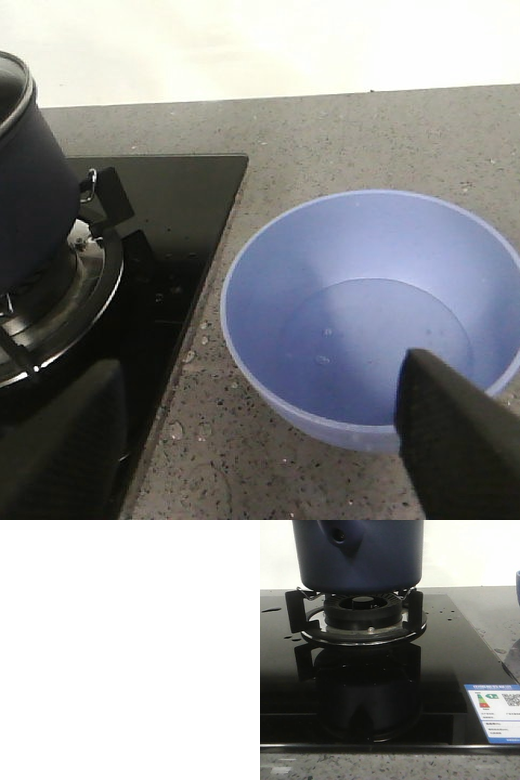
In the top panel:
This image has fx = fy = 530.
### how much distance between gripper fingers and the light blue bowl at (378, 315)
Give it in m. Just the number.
0.215

